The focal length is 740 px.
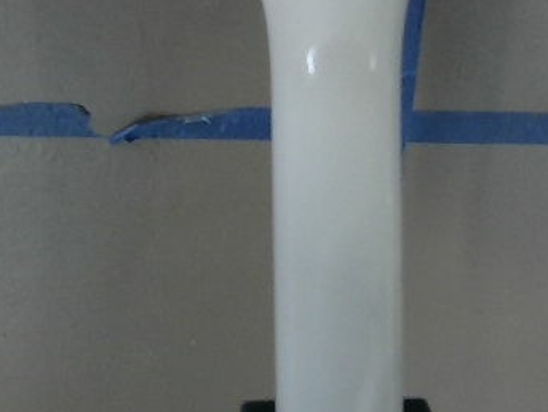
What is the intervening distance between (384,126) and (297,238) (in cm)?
2.5

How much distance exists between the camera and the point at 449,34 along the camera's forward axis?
191 millimetres

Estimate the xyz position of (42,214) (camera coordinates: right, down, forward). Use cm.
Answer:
(-6.6, 0.2, 21.1)

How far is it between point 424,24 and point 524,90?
0.115ft

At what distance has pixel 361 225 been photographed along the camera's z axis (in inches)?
5.25

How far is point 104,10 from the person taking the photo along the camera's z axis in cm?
18.4

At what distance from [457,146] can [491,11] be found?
3.8 centimetres

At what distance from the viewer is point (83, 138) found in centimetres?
20.1

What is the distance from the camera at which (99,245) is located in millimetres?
217

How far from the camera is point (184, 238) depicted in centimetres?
21.8

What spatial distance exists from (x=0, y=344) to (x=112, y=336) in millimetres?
35

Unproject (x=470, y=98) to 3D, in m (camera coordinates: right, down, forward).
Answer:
(0.053, -0.029, 0.201)

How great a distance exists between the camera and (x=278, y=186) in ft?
0.45

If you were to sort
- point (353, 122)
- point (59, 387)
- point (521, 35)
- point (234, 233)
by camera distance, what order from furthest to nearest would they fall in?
1. point (59, 387)
2. point (234, 233)
3. point (521, 35)
4. point (353, 122)

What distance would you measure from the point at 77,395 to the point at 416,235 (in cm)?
12.1

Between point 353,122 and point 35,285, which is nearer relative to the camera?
point 353,122

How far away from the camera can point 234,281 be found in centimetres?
22.6

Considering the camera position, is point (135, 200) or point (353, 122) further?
point (135, 200)

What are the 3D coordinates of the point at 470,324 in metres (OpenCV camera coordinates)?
(0.063, 0.038, 0.239)

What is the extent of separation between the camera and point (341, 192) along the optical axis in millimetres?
132

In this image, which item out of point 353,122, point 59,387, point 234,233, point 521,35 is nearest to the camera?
point 353,122

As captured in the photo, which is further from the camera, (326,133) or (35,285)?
(35,285)
